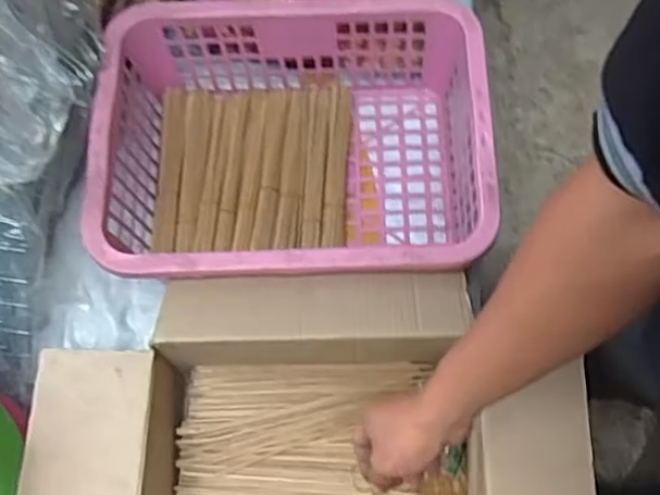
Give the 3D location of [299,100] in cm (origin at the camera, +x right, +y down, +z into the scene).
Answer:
(-3.5, -18.1, 88.3)

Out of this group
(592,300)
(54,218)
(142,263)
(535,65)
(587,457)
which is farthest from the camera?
(535,65)

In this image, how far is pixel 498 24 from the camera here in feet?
4.647

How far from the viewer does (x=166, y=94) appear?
2.835ft

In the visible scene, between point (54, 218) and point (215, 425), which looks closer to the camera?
point (215, 425)

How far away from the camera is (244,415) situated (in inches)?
27.90

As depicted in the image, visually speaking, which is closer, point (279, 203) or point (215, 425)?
point (215, 425)

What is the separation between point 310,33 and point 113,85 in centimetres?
22.3

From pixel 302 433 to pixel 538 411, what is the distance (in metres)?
0.238

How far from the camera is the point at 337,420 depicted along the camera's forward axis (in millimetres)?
714

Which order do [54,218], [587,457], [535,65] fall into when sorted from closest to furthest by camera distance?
[587,457], [54,218], [535,65]

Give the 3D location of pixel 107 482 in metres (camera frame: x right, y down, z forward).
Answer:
(-0.188, 0.200, 0.602)

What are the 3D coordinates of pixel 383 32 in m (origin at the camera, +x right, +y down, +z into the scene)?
(0.063, -0.244, 0.810)

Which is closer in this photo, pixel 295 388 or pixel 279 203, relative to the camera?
pixel 295 388

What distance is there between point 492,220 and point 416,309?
117mm

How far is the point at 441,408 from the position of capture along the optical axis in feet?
1.617

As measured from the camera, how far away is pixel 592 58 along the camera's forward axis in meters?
1.351

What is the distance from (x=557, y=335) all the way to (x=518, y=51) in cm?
108.1

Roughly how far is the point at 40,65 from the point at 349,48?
1.239ft

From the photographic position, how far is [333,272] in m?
0.698

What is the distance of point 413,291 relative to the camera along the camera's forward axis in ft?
2.242

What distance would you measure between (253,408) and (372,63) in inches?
16.88

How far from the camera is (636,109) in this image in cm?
30.7
